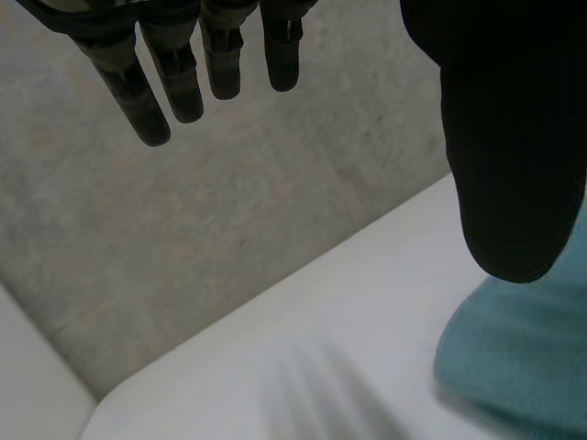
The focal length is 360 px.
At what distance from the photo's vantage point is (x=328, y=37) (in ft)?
2.127

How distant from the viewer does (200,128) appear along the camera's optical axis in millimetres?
617

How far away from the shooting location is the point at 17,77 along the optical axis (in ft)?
1.805

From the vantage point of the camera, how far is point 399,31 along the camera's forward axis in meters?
0.677

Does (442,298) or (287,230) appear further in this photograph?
(287,230)

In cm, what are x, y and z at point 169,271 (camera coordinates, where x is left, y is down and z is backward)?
(22.0, 8.6, -63.3)

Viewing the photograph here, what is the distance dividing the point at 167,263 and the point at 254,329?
0.204 meters

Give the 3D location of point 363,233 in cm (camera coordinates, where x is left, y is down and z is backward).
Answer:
(-13.0, 1.9, -67.7)

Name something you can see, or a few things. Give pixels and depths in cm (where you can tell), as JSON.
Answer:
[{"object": "table", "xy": [303, 348], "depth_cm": 42.7}, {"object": "cloth", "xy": [523, 358]}]

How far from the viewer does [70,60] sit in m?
0.563

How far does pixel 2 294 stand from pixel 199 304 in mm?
298

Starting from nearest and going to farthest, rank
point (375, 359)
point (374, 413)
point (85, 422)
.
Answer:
point (374, 413), point (375, 359), point (85, 422)

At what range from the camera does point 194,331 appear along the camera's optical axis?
652mm

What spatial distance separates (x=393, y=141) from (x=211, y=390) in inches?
21.05

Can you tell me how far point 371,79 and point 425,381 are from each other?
1.819 ft

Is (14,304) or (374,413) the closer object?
(374,413)

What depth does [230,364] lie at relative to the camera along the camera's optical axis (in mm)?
483

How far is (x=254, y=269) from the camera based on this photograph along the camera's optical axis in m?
0.667
